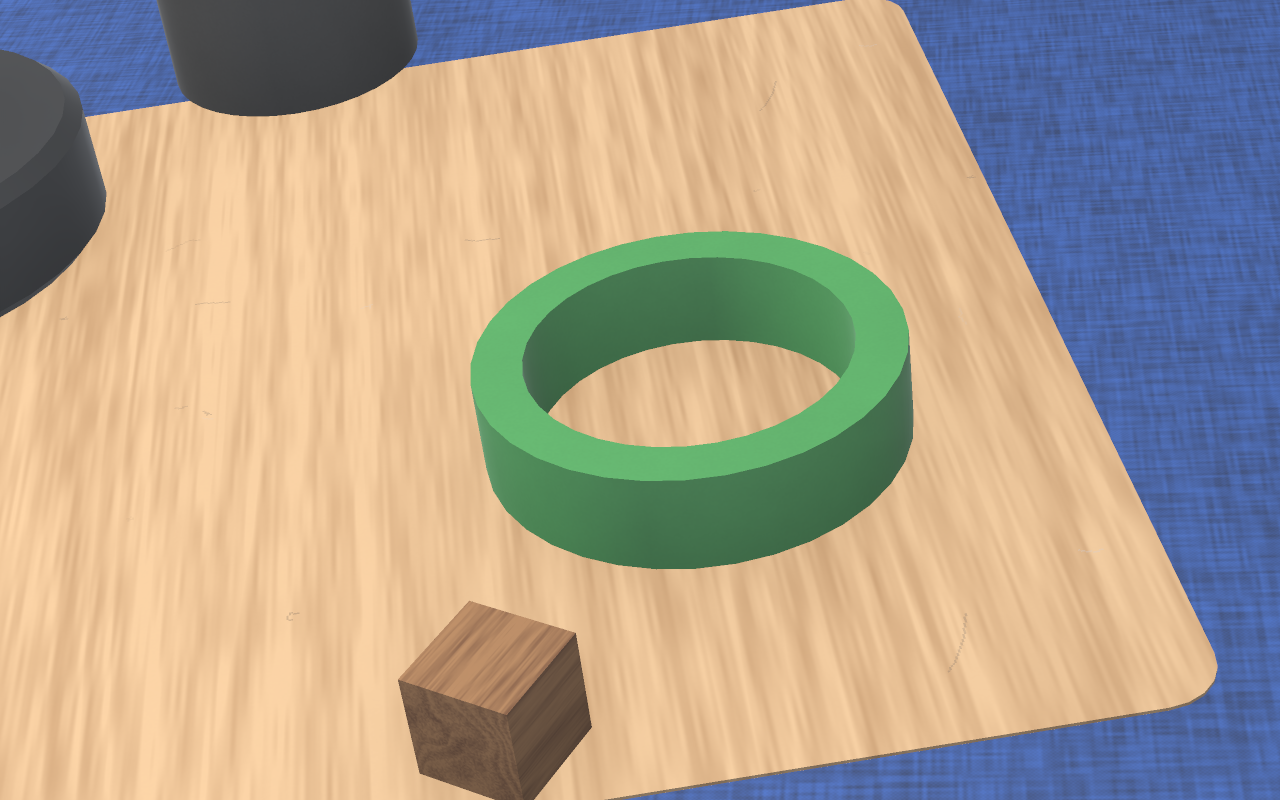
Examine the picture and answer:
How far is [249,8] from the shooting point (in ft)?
2.208

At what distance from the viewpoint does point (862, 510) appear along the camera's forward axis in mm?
507

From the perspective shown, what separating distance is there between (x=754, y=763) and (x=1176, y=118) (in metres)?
0.268

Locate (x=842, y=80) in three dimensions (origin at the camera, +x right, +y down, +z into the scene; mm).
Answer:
(59, -93, 671)

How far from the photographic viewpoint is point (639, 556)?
49.8 centimetres

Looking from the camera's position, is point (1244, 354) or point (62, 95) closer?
point (1244, 354)

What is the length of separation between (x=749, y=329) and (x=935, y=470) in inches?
2.76

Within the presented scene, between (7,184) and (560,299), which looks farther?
(7,184)

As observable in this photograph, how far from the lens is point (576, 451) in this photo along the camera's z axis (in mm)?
496

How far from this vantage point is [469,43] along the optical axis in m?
0.720

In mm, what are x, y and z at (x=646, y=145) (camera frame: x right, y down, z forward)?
(2, -72, 653)

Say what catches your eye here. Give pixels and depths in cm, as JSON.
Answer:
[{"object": "cube", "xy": [496, 703], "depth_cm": 43.2}]

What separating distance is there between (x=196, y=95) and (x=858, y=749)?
1.147 feet

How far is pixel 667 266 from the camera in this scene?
55.6 cm

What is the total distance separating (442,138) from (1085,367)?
0.711 ft

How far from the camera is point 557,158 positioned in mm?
652

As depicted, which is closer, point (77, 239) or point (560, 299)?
point (560, 299)

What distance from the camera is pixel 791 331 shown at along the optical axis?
1.827ft
